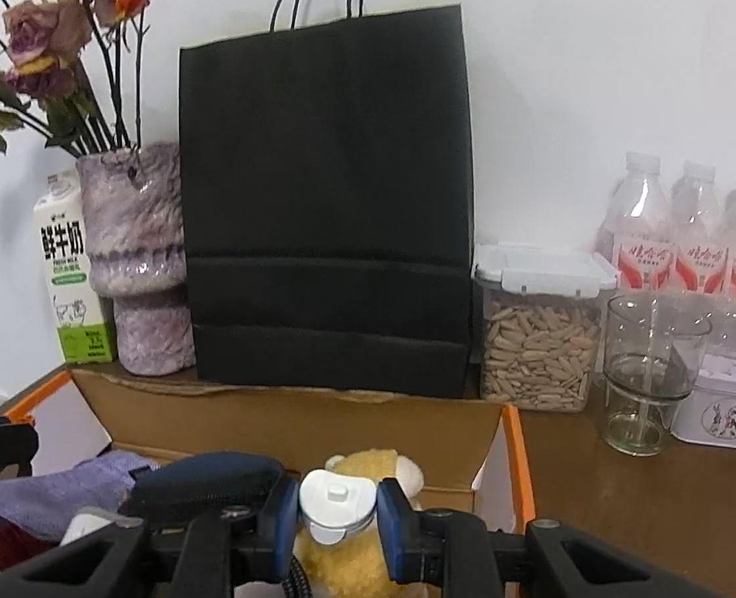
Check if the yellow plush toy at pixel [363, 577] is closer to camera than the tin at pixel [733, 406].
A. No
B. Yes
B. Yes
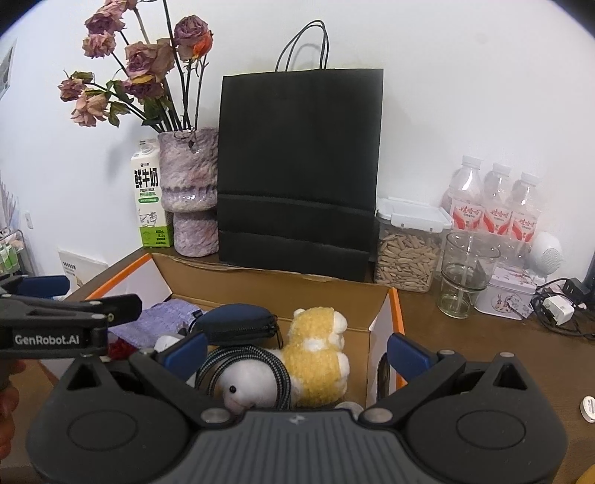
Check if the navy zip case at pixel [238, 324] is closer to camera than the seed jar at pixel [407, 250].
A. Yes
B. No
A. Yes
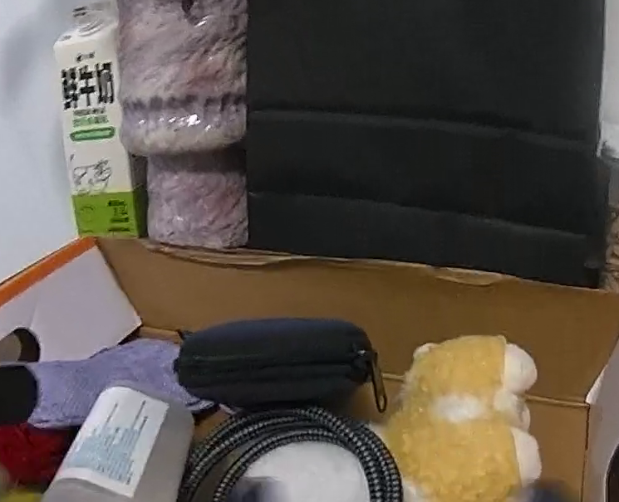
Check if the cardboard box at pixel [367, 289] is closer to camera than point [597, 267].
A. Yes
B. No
A. Yes
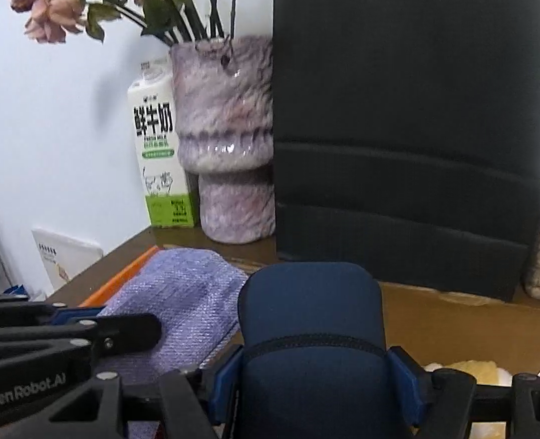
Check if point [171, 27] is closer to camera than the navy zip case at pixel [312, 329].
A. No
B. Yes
A. No
